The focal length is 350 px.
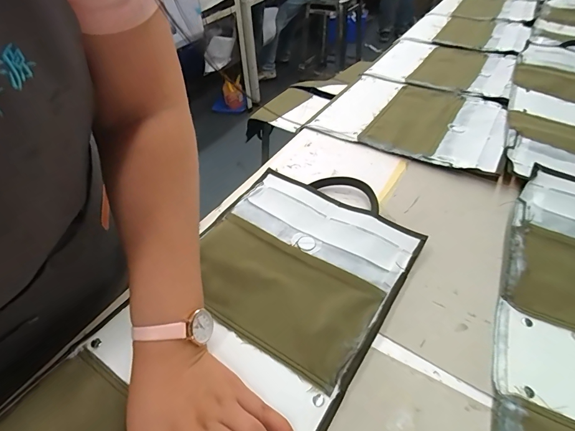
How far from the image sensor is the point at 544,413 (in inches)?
11.66

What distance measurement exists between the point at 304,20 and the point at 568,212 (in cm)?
234.8

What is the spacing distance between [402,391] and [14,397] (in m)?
0.33

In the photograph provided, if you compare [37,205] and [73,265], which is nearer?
[37,205]

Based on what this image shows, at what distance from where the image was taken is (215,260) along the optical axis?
1.333 ft

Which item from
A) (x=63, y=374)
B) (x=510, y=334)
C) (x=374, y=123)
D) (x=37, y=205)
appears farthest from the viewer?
(x=374, y=123)

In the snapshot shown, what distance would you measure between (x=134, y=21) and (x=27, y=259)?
0.17 meters

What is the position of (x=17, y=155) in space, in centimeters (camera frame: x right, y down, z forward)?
(-14.7, -3.3, 19.0)

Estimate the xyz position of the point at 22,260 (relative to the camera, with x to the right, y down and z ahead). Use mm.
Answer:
(-166, 28, 218)

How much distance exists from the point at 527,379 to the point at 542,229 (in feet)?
0.63

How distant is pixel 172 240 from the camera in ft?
0.94

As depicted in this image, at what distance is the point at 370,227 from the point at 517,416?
22.3 centimetres

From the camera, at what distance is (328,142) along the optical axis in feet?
1.96

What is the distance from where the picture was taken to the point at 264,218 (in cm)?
45.6

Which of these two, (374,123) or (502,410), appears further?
(374,123)

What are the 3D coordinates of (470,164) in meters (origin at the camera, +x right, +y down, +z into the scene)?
(0.266, -0.074, 0.521)

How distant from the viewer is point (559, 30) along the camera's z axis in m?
0.99

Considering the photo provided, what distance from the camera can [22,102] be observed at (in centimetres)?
18.1

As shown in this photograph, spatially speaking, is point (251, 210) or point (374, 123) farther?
point (374, 123)

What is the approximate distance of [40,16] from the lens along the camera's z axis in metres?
0.17

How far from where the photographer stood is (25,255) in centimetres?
21.9

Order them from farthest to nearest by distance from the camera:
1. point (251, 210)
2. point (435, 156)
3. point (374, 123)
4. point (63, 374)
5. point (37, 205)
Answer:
point (374, 123)
point (435, 156)
point (251, 210)
point (63, 374)
point (37, 205)

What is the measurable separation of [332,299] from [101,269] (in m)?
0.25
